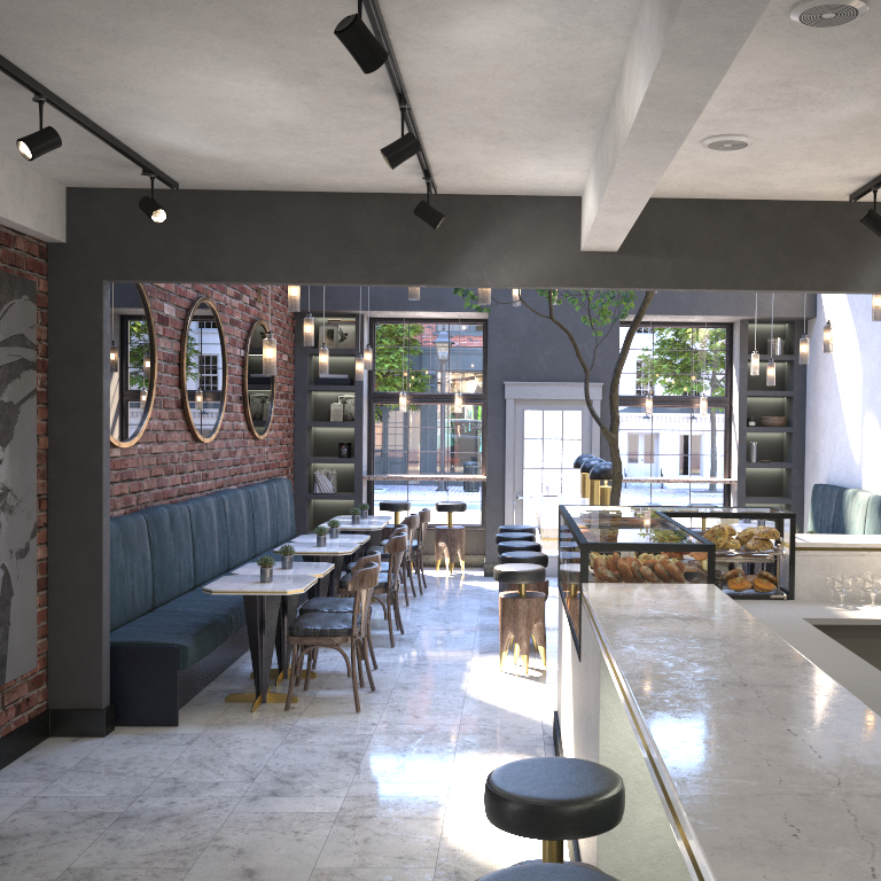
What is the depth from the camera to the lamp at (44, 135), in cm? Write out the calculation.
Opposite edges: (38, 97), (59, 147)
Real span parallel to the image plane ~ 20.7 cm
Apparent span = sqrt((59 - 38)**2 + (147 - 97)**2) = 54 px
Focal length ~ 1020 px
Distance from the camera = focal length * real span / apparent span = 1020 * 20.7 / 54 = 391.0 cm
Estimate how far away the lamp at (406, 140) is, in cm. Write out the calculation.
Opposite edges: (401, 108), (418, 152)
Real span parallel to the image plane ~ 18.2 cm
Apparent span = sqrt((418 - 401)**2 + (152 - 108)**2) = 47 px
Distance from the camera = focal length * real span / apparent span = 1020 * 18.2 / 47 = 395.0 cm
